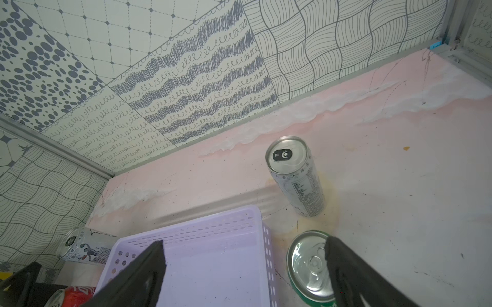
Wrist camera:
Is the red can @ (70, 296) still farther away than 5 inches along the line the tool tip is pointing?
nope

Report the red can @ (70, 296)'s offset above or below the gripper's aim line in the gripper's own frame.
down 10.7 inches

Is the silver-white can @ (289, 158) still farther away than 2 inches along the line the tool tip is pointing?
yep

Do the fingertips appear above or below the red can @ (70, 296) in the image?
above

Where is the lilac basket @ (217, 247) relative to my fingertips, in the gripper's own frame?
left 2.1 inches, down 9.0 inches and forward 6.4 inches

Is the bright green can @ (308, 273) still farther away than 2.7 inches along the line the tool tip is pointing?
nope

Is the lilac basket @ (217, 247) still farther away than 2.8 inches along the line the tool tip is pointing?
yep

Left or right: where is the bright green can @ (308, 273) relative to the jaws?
right

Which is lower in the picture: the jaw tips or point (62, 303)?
point (62, 303)

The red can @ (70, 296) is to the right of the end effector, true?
nope

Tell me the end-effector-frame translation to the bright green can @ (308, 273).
right 2.4 inches, down 3.3 inches and forward 1.4 inches

